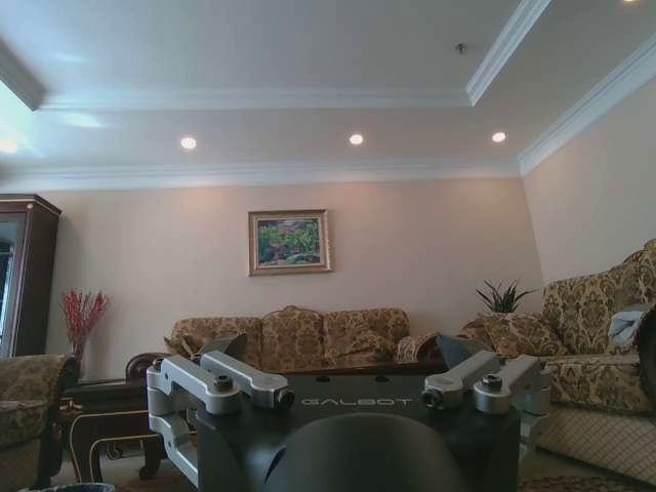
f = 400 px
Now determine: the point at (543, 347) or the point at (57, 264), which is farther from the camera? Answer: the point at (57, 264)
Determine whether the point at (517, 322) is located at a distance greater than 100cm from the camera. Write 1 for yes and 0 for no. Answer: 1
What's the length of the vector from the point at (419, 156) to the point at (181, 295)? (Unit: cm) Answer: 261cm
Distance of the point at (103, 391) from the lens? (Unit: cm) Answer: 137cm
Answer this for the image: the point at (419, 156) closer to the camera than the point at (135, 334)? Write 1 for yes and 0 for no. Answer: 0
